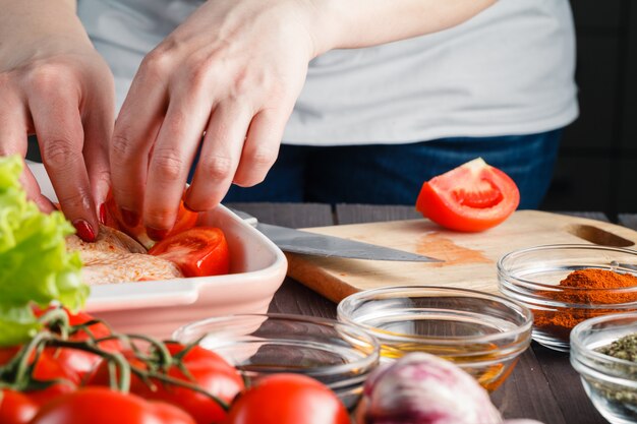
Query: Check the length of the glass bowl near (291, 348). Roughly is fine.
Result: I'd guess 125 mm.
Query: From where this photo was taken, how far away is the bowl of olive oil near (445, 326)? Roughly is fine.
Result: Roughly 1064 mm.
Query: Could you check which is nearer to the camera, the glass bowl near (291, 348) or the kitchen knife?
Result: It looks like the glass bowl is nearer.
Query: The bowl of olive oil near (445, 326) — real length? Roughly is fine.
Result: 141 mm or so.
